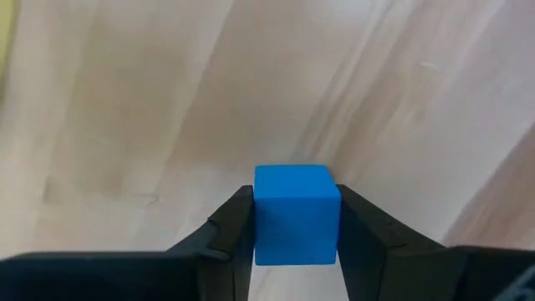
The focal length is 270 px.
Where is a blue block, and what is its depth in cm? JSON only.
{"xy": [298, 197], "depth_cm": 9.0}
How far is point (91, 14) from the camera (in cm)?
9.8
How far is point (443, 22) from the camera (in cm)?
10.1
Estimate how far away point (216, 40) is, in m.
0.10
